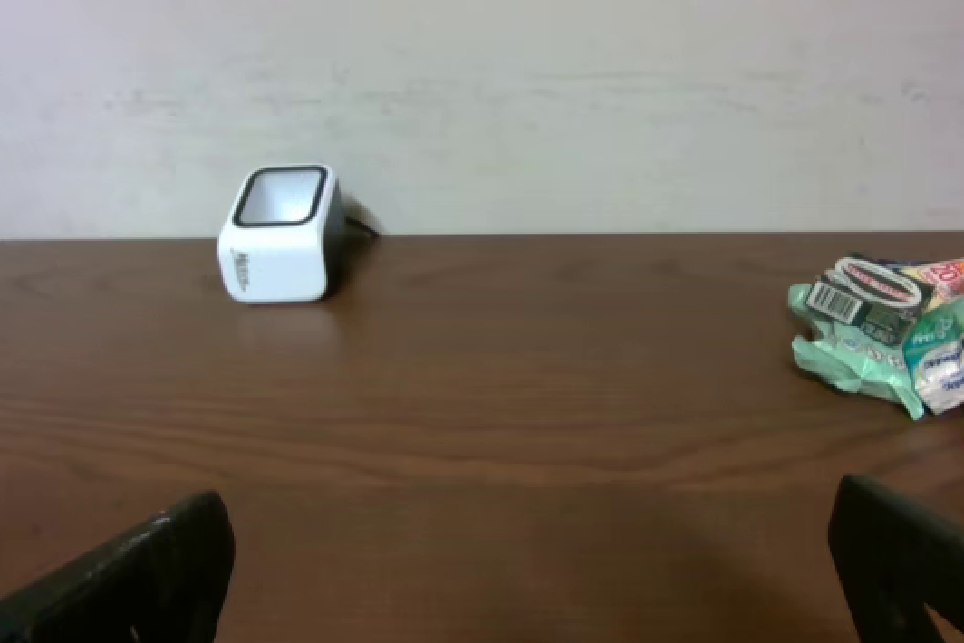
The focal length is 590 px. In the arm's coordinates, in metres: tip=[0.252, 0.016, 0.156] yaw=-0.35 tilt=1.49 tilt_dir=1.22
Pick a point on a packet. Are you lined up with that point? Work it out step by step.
Packet: pixel (852, 361)
Going straight down, the gripper lands: below the image
Gap right in the image: about 0.205 m
Gap up in the image: about 0.246 m
Image right, in the arm's axes = (cos(yaw), sin(yaw)) = (cos(-0.35), sin(-0.35)) = (0.939, -0.343)
Image up, in the arm's axes = (-sin(yaw), cos(yaw)) = (0.343, 0.939)
Move = gap right * image right + gap up * image up = 0.205 * (0.939, -0.343) + 0.246 * (0.343, 0.939) = (0.277, 0.161) m
New position = tip + move = (0.252, 0.016) + (0.277, 0.161) = (0.529, 0.177) m
Length of the move = sqrt(0.277^2 + 0.161^2) = 0.320 m
Lined up (within 0.02 m)? 0.320 >= 0.02, so no
